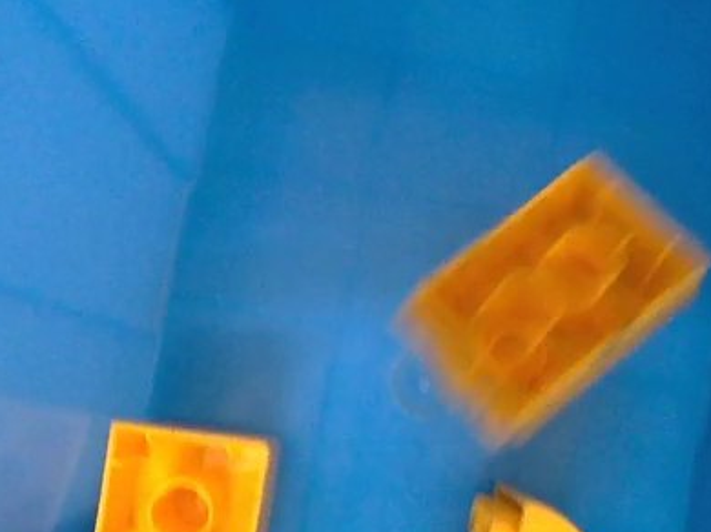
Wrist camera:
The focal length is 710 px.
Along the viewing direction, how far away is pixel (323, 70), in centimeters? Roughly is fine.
17 cm
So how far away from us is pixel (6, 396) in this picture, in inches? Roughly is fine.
4 in
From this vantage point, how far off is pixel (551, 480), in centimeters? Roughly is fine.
16 cm
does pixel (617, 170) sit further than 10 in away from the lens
No
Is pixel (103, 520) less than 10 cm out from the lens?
No
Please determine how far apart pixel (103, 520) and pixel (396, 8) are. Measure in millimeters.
133 mm
